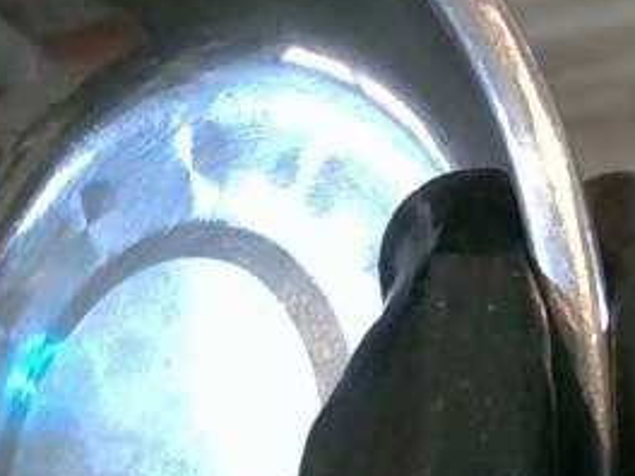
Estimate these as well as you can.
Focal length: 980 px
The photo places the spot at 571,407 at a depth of 7 cm.
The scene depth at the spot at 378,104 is 13 cm.
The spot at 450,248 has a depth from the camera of 8 cm.
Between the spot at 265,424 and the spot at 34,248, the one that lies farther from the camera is the spot at 34,248.
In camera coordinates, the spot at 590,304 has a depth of 7 cm.
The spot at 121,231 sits 17 cm from the camera.
